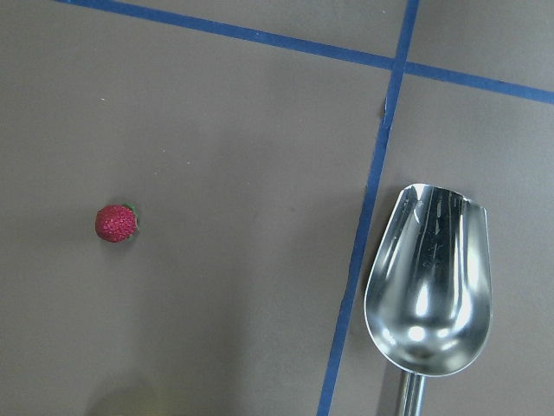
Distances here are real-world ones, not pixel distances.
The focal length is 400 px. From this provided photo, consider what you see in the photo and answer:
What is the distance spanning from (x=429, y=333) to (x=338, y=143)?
0.559 feet

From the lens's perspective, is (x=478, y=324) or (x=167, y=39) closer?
(x=478, y=324)

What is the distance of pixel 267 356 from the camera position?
0.34 meters

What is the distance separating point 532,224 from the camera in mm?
340

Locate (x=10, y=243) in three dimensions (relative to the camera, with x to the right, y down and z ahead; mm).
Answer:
(-229, 32, 343)

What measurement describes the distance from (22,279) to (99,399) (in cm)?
12.3

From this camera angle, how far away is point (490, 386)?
1.118 feet

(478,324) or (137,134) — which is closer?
(478,324)

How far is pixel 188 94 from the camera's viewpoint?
340mm

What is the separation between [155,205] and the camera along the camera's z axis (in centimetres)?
34.1

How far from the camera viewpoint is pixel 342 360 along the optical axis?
341mm

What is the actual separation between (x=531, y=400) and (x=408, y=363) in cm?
13.0

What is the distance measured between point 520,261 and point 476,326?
0.245 ft

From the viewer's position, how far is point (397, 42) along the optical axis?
0.34 metres

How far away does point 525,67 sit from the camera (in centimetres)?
33.8

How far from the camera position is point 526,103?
33.9cm

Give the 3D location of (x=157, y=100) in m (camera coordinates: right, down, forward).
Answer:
(-0.102, -0.091, 0.341)

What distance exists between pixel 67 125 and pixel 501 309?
1.325 ft

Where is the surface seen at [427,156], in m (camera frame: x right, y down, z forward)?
(0.127, -0.042, 0.339)

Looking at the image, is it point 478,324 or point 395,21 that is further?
point 395,21

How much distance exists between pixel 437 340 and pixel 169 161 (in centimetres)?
26.3
